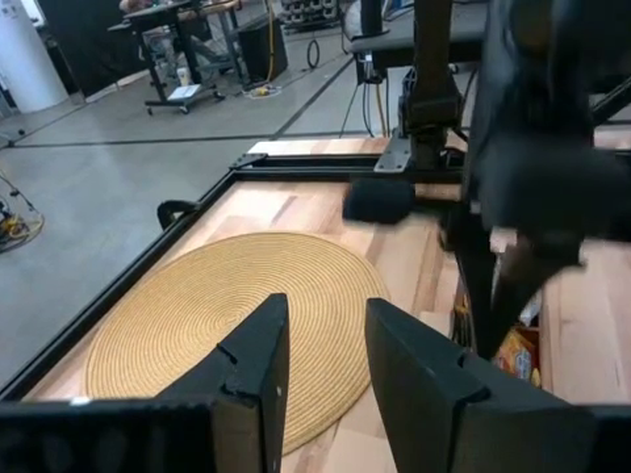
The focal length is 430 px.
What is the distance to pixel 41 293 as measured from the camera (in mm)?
2178

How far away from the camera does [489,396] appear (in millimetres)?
62

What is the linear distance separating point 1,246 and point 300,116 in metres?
2.42

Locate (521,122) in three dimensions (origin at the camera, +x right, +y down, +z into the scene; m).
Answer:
(0.105, -0.058, 0.222)

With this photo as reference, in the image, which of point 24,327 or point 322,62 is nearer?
point 24,327

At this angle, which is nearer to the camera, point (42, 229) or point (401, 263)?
point (401, 263)

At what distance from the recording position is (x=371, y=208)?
24.3 cm

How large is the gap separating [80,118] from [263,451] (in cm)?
590.3

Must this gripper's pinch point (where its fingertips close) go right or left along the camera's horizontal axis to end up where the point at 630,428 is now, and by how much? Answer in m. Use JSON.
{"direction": "right", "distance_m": 0.023}

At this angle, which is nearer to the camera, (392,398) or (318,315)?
(392,398)

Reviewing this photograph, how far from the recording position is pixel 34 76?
17.201ft

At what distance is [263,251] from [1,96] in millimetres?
6341

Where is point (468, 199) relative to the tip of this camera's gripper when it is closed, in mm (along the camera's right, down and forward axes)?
(80, -41, 130)

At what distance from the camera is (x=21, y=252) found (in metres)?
2.59

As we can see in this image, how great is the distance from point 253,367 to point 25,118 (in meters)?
6.74

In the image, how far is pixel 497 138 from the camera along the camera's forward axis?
224 mm

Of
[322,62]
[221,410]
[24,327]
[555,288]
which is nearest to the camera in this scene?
[221,410]

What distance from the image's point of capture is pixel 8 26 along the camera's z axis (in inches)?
192.76

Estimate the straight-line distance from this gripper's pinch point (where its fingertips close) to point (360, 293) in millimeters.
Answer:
409

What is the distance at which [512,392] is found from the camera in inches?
2.47

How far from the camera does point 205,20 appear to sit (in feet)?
15.02

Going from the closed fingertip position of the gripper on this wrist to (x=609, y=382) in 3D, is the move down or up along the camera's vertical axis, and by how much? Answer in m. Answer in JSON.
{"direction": "down", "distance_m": 0.105}

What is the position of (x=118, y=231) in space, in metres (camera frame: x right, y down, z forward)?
(-1.217, -0.028, 2.569)

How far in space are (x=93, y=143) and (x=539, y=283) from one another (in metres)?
4.60

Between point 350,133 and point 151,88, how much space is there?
325.2cm

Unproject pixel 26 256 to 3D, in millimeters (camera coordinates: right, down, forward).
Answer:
(-1800, 127, 2544)

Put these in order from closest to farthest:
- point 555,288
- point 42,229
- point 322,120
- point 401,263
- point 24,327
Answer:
point 555,288, point 401,263, point 24,327, point 42,229, point 322,120
